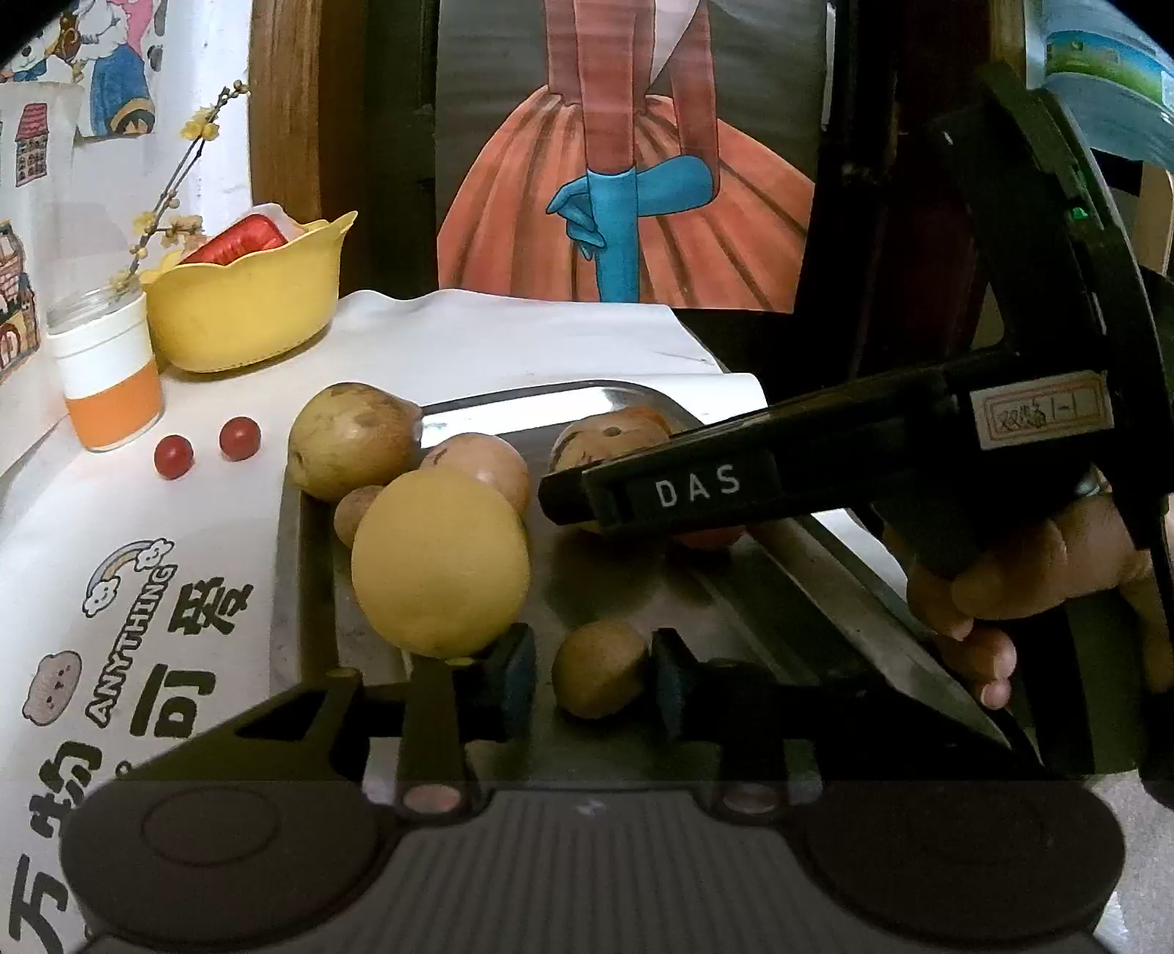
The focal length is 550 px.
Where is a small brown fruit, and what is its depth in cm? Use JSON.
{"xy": [599, 668], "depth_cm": 14.2}
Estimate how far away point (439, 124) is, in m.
0.583
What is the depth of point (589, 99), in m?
0.602
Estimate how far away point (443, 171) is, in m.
0.628
